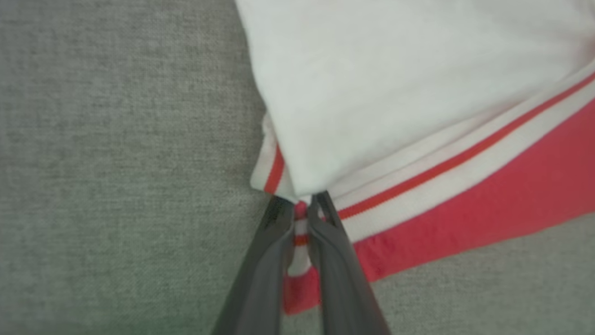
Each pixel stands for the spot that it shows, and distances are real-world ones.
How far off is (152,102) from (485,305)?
14.3 cm

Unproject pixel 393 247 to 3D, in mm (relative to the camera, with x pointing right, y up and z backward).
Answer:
(33, -28, -97)

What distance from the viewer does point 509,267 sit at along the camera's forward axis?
0.355 feet

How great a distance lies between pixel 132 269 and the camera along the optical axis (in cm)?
8.6

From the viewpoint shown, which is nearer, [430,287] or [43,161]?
[43,161]

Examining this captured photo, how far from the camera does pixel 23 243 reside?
80 millimetres

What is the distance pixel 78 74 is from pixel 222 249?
0.231 feet

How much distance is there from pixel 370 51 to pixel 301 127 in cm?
3.3

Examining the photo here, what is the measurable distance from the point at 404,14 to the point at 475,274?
99mm

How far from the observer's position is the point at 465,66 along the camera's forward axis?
0.094 metres

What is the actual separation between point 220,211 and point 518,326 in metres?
0.130

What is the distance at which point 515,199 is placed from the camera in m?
0.102

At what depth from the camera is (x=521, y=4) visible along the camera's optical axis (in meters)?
0.096

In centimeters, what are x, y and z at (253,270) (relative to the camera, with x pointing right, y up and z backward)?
(-1.0, -2.4, -6.5)

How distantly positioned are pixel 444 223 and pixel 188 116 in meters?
0.095

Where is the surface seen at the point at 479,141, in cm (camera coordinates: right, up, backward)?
(6.5, 0.9, -9.9)

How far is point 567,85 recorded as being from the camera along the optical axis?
0.102 metres

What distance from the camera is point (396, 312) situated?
103 millimetres

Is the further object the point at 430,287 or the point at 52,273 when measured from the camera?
the point at 430,287

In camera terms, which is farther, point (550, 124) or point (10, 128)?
point (550, 124)

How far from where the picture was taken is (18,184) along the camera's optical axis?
3.12 inches
